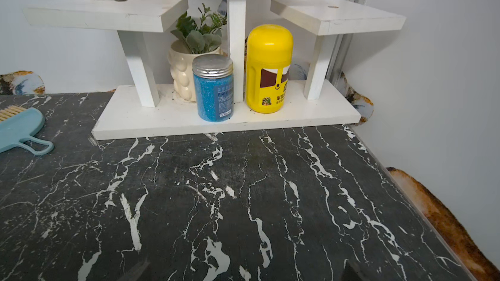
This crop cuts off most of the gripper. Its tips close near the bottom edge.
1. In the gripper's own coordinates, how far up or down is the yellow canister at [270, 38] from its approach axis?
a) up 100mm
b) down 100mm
a
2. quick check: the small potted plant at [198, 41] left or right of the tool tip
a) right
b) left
b
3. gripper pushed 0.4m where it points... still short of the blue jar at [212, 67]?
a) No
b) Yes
a
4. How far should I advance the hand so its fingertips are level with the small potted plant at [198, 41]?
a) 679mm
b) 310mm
b
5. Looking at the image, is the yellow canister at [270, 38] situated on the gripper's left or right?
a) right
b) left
a
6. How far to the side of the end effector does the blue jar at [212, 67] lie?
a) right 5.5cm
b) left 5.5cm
b
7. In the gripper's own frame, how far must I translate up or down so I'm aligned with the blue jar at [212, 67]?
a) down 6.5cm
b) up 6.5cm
b
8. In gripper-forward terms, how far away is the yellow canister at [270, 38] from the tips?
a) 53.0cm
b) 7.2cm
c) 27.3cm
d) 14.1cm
c
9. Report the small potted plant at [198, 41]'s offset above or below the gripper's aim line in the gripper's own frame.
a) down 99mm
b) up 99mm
b
